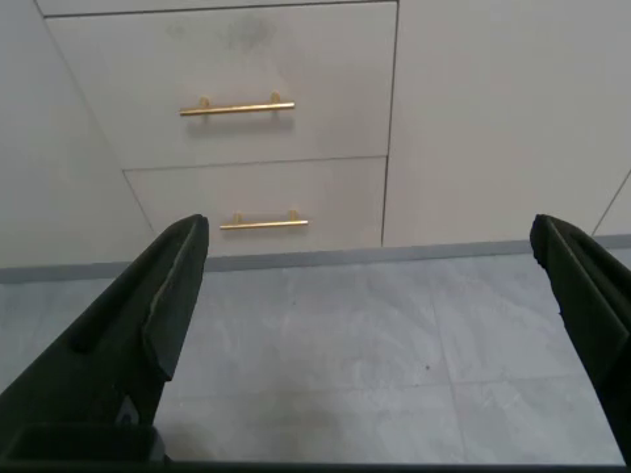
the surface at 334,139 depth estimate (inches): 27.2
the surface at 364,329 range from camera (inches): 32.4
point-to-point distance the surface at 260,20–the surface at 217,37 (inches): 2.4
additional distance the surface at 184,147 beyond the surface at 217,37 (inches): 5.4
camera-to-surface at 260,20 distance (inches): 21.4
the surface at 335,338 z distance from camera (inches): 32.2
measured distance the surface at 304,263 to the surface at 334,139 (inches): 12.6
